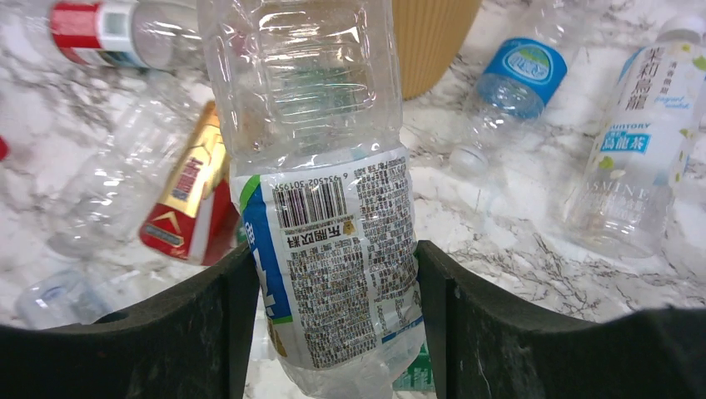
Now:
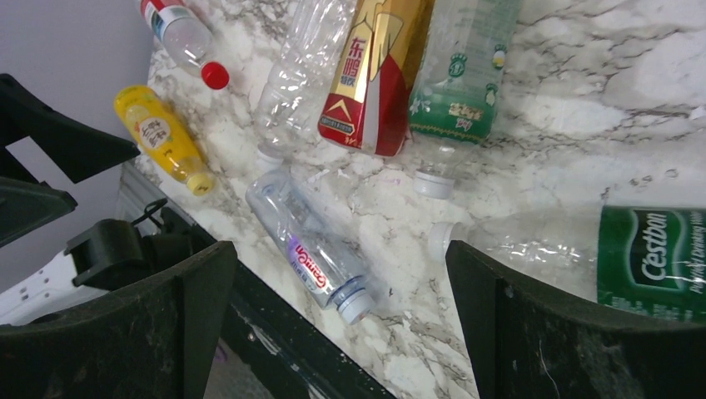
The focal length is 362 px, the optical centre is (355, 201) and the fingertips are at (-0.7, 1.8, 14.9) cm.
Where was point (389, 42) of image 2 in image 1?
[224, 168]
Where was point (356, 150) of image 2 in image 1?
[180, 259]
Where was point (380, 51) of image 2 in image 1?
[216, 175]
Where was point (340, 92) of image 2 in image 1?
[170, 204]
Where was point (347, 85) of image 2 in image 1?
[179, 199]
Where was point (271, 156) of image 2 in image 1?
[66, 255]
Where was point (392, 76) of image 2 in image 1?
[224, 197]
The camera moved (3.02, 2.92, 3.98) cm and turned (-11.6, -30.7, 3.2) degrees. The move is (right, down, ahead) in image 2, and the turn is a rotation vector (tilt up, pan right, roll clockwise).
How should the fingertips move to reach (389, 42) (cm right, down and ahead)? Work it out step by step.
Match in image 1: (224, 168)
Lens distortion: small
Without the rotation = (224, 168) rotated by (11.6, 30.7, -3.2) degrees = (420, 95)
Parallax in y = 95 - 42 = 53 px
Pixels from centre = 95 - 201 = -106 px
Depth = (focal length · move down - pixels from centre · move ahead) / parallax = (362 · 2.92 - (-106) · 3.98) / 53 = (1057.04 - (-421.88)) / 53 = 1478.92 / 53 = 27.9 cm
Right of the camera = (x - centre x) · depth / focal length = (389 - 355) · 27.9 / 362 = 2.6 cm
Down from the camera = (y - centre y) · depth / focal length = (42 - 201) · 27.9 / 362 = -12.3 cm
From the fingertips = (right, down, depth) - fingertips = (2.6, -12.3, 27.9) - (-0.7, 1.8, 14.9) = (3.3, -14.1, 13.0) cm
Would the fingertips close on that exact spot? no
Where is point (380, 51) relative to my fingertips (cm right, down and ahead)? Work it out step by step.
Match in image 1: (216, 175)
Lens distortion: small
Without the rotation = (216, 175) rotated by (11.6, 30.7, -3.2) degrees = (413, 103)
Parallax in y = 103 - 51 = 52 px
Pixels from centre = 103 - 201 = -98 px
Depth = (focal length · move down - pixels from centre · move ahead) / parallax = (362 · 2.92 - (-98) · 3.98) / 52 = (1057.04 - (-390.04)) / 52 = 1447.08 / 52 = 27.8 cm
Right of the camera = (x - centre x) · depth / focal length = (380 - 355) · 27.8 / 362 = 1.9 cm
Down from the camera = (y - centre y) · depth / focal length = (51 - 201) · 27.8 / 362 = -11.5 cm
From the fingertips = (right, down, depth) - fingertips = (1.9, -11.5, 27.8) - (-0.7, 1.8, 14.9) = (2.6, -13.3, 12.9) cm
Would the fingertips close on that exact spot? no
